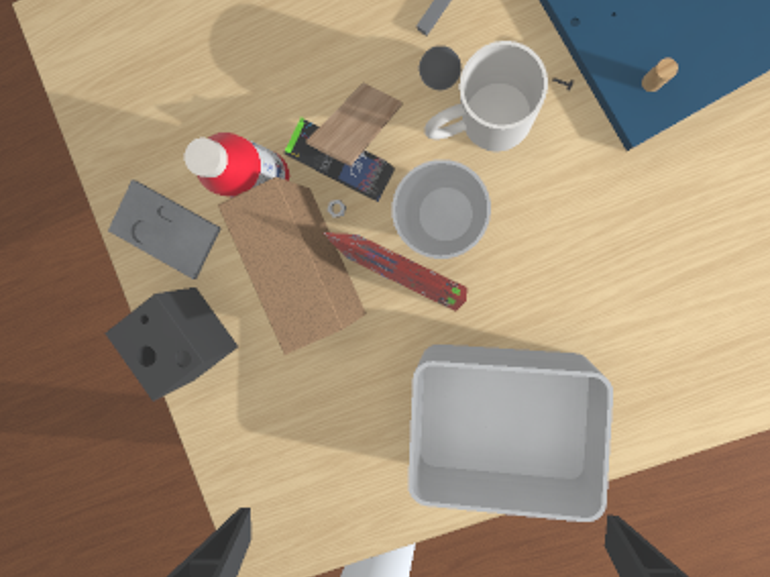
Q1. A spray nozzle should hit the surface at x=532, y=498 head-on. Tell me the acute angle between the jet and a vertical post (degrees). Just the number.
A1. 90

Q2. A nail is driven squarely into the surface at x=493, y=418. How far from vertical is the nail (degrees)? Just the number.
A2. 0

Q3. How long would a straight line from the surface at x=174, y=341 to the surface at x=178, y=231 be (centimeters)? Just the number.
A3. 13

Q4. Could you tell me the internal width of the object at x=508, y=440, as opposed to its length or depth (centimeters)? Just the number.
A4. 12

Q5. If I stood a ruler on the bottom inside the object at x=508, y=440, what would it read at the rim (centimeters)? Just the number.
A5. 8

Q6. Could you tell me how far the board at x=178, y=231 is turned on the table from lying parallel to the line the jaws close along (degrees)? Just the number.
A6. 27

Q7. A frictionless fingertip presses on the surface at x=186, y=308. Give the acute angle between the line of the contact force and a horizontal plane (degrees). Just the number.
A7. 0

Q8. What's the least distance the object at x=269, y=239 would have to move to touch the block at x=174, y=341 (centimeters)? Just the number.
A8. 8

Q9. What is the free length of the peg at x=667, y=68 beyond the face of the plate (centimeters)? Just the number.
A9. 4

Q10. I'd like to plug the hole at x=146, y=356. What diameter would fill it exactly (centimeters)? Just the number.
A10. 2

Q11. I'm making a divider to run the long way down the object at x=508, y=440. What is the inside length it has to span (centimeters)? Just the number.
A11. 16

